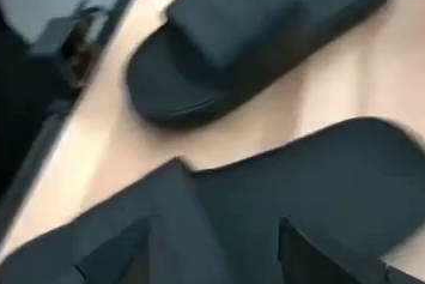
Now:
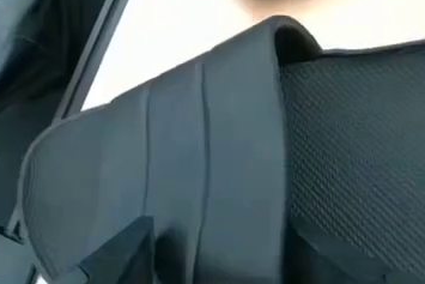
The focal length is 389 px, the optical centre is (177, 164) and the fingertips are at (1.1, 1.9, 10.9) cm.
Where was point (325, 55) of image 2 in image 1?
[198, 173]
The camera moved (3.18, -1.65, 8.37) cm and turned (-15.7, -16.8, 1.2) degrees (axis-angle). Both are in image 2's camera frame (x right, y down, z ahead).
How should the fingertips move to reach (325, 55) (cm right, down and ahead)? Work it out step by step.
Same point in image 1: (198, 173)
Lens distortion: too large to triangulate
Depth by eye ≈ 13.6 cm
Right of the camera = (x − centre x) × depth / focal length = (325 − 177) × 13.6 / 389 = 5.2 cm
Down from the camera = (y − centre y) × depth / focal length = (55 − 164) × 13.6 / 389 = -3.8 cm
From the fingertips = (right, down, depth) − fingertips = (5.2, -3.8, 13.6) − (1.1, 1.9, 10.9) = (4.1, -5.7, 2.7) cm
Is that point where the fingertips would close? no
